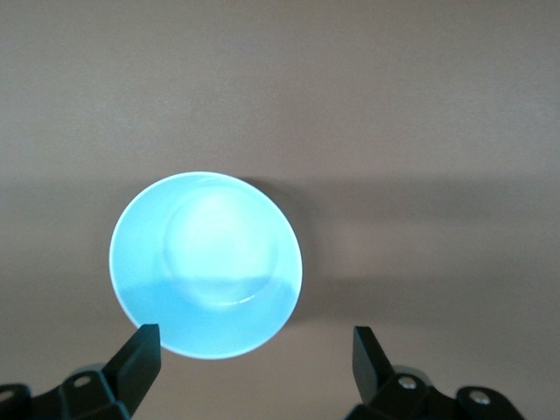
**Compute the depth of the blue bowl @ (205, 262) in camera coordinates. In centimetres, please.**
24.8

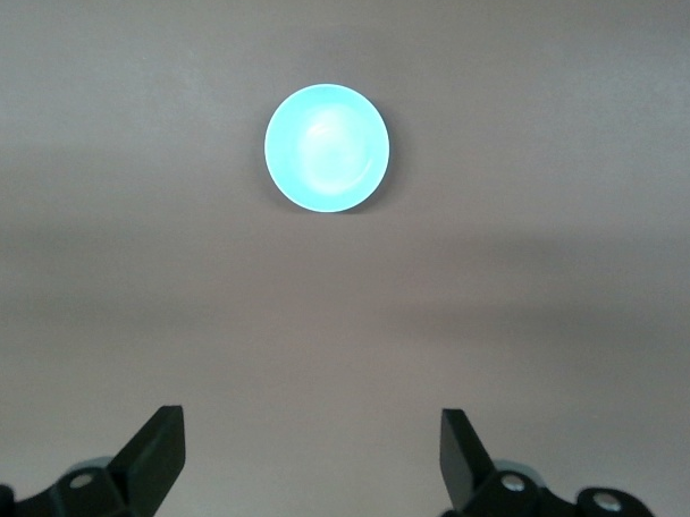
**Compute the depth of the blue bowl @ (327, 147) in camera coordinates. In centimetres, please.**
45.9

